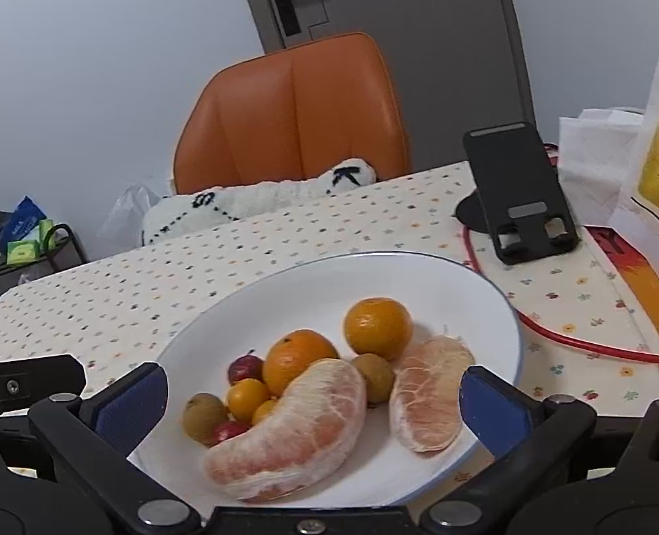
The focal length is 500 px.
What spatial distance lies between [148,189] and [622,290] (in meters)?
1.653

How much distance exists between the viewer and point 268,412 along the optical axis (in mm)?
245

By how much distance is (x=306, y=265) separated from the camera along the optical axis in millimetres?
340

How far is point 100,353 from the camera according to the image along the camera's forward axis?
395mm

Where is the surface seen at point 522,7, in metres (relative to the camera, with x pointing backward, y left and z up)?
(-1.414, -0.655, 0.861)

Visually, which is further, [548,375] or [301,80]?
[301,80]

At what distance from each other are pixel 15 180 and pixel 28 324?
170.5cm

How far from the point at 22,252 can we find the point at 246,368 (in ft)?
6.058

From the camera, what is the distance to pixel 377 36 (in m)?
1.568

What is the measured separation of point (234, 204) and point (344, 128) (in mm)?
224

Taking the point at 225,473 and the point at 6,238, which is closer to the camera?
the point at 225,473

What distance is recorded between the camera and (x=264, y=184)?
837mm

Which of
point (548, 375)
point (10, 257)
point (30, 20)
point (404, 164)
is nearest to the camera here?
point (548, 375)

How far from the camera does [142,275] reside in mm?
518

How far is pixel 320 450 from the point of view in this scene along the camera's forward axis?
0.215 meters

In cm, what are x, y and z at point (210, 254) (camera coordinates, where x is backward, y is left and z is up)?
(-51.3, 12.4, 1.3)

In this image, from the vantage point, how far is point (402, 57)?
63.17 inches

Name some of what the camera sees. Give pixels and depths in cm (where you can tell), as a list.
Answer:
- red cable (618, 353)
- white plate (456, 290): 28.3 cm
- black phone stand (524, 197): 35.5 cm
